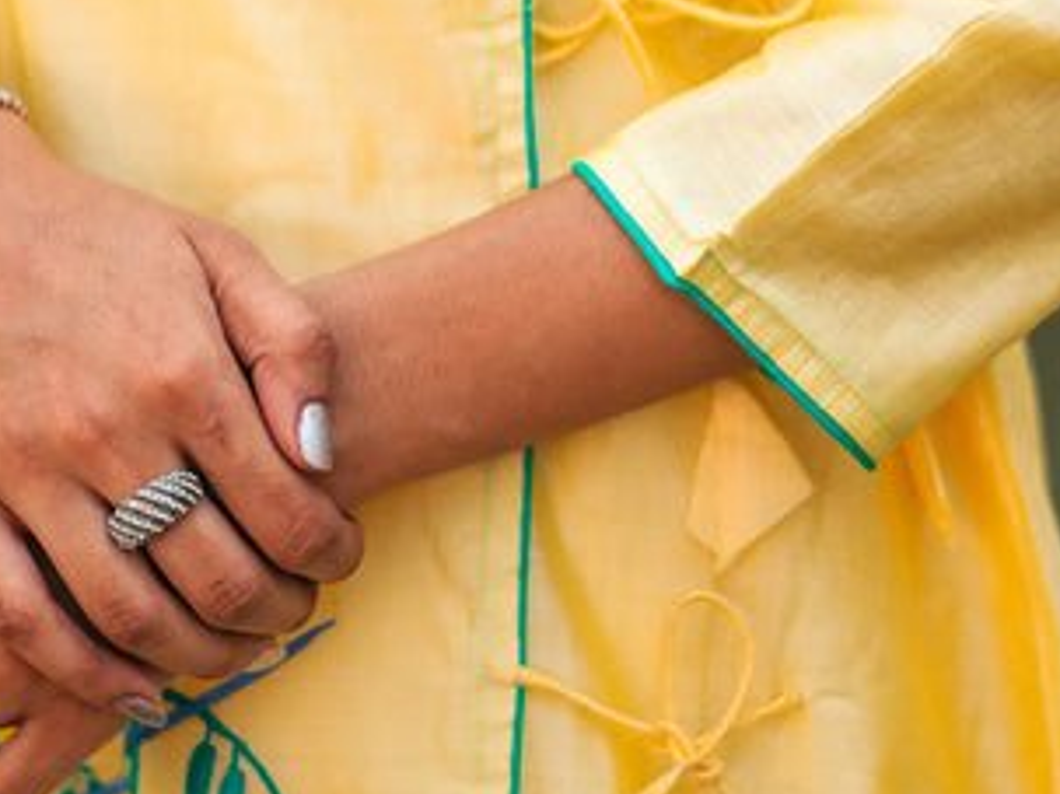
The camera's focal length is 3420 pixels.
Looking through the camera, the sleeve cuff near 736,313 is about 92 cm away.
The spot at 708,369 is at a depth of 94 cm.
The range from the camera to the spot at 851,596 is 98 cm.
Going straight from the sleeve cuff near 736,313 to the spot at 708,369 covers 3 cm.
